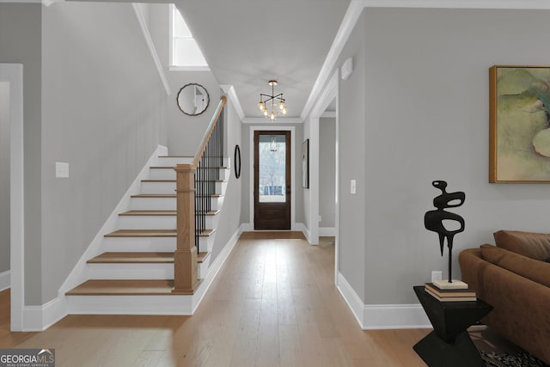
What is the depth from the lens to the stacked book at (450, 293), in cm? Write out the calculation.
Edge pixels: (424, 290), (476, 298)
Actual size across the line of sight ~ 31.9 cm
Size in pixels = sqrt((476 - 424)**2 + (298 - 290)**2) = 53 px
Focal length ~ 310 px
Depth = focal length * actual size / size in pixels = 310 * 31.9 / 53 = 186.6 cm
